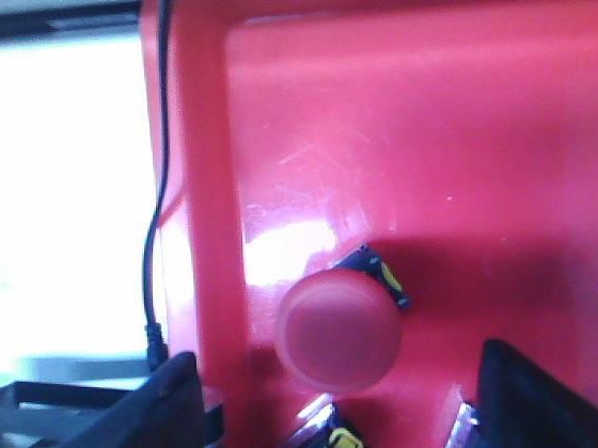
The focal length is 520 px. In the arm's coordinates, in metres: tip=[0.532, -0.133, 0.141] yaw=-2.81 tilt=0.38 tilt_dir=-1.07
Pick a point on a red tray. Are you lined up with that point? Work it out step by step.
Red tray: at (489, 141)
Spot straight below the gripper: (355, 357)
Error right in the picture ≈ 0.054 m
Error up in the picture ≈ 0.076 m
Picture right, in the arm's axes = (cos(yaw), sin(yaw)) = (cos(-2.81), sin(-2.81)) = (-0.946, -0.326)
Picture up, in the arm's axes = (-sin(yaw), cos(yaw)) = (0.326, -0.946)
Move = error right × picture right + error up × picture up = 0.054 × (-0.946, -0.326) + 0.076 × (0.326, -0.946) = (-0.026, -0.089) m
Target = tip + move = (0.532, -0.133) + (-0.026, -0.089) = (0.506, -0.222) m
Length of the move = √((-0.026)² + (-0.089)²) = 0.093 m
Lined up (within 0.02 m)? 0.093 ≥ 0.02, so no
